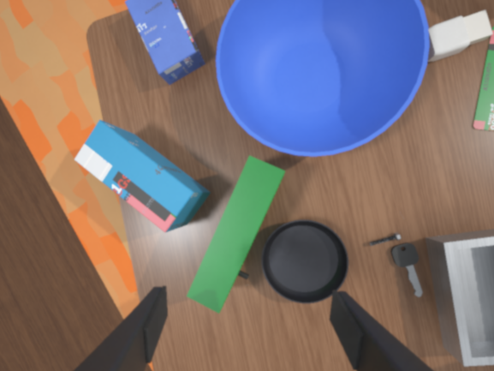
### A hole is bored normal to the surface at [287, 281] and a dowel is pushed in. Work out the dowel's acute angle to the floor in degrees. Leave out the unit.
89

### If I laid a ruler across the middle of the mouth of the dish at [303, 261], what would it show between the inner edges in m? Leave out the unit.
0.074

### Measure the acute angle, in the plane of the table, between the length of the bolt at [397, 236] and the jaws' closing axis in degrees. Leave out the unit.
20

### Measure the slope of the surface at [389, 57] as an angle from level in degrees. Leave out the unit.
53

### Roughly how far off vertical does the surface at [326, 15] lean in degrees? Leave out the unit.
50

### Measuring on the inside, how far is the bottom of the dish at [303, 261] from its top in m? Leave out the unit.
0.012

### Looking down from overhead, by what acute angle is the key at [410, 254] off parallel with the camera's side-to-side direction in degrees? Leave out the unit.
71

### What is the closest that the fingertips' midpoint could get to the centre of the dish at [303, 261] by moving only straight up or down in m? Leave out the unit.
0.039

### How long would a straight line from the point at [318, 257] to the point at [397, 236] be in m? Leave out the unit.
0.069

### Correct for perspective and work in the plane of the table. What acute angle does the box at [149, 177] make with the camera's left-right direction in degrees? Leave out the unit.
37

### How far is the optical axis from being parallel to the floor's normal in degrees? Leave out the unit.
6

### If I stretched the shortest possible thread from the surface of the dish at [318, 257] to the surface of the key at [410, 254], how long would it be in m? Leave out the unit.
0.041

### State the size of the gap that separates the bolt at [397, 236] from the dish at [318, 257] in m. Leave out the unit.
0.024

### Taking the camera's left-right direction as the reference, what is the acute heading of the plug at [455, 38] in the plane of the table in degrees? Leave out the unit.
16

